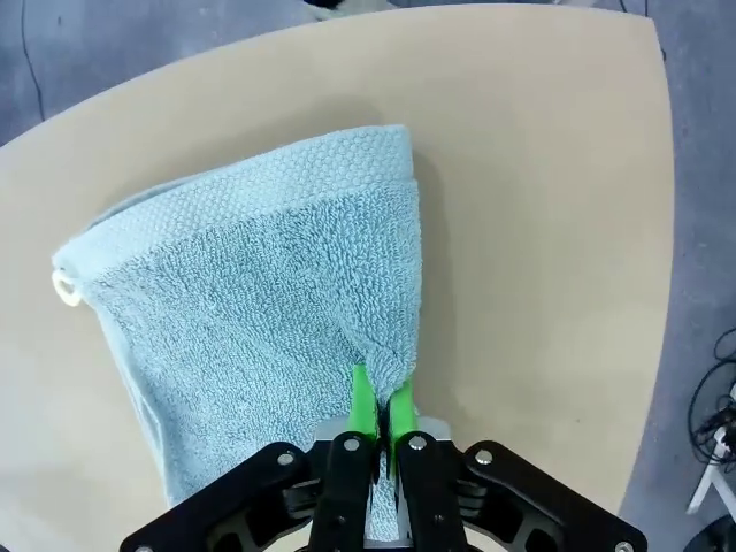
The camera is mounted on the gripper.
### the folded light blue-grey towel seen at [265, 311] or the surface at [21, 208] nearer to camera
folded light blue-grey towel seen at [265, 311]

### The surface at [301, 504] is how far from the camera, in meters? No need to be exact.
0.10

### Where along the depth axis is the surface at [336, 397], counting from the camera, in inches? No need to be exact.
6

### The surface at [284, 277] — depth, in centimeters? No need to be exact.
14

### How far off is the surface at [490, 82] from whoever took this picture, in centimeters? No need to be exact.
14

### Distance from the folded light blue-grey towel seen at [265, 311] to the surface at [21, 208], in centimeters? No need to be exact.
19

